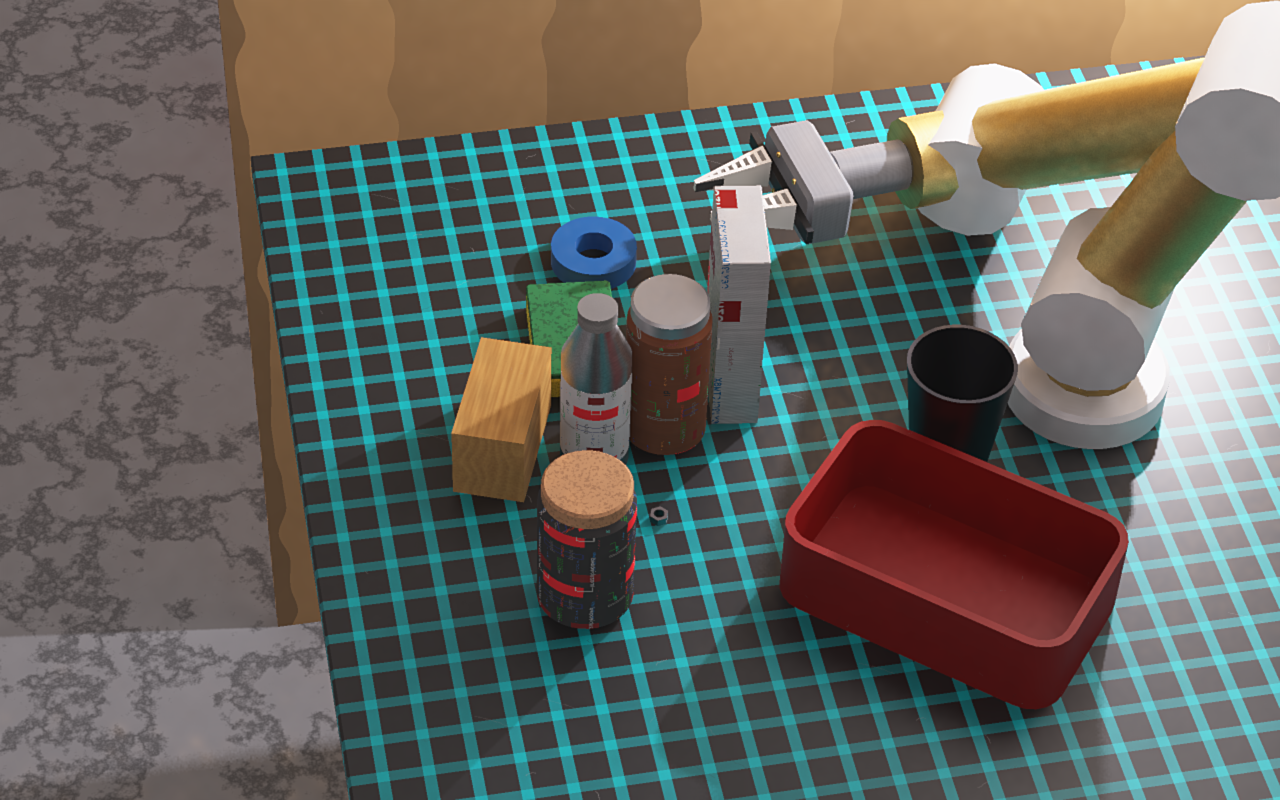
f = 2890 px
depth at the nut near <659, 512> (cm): 222
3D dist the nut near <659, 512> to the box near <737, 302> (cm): 17
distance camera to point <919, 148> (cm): 236
